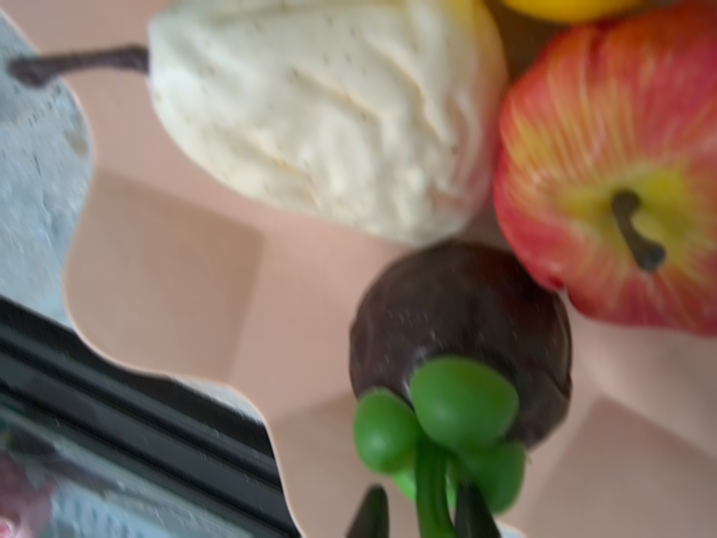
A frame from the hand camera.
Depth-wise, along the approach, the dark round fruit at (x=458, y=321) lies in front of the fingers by 16 mm.
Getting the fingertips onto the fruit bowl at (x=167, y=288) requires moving 76 mm left, 24 mm up and 52 mm forward.
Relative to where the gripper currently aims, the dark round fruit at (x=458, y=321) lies 10 mm right and 36 mm up.
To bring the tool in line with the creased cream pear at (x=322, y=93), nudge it left.
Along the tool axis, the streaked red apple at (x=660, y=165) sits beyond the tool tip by 11 mm.
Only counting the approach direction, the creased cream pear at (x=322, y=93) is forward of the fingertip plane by 20 mm.
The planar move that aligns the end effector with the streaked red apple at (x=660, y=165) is 43 mm right and 69 mm up.
